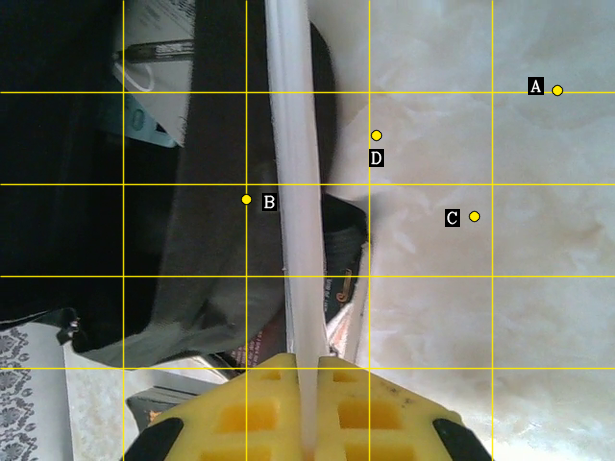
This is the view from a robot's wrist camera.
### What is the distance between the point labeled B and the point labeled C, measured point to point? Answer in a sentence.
That's roughly 11.7 cm.

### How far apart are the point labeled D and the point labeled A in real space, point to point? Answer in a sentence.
It's about 9.2 cm.

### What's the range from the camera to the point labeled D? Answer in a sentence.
It's 22.7 cm away.

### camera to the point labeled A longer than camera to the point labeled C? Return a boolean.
False

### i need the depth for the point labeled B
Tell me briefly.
About 19.4 cm.

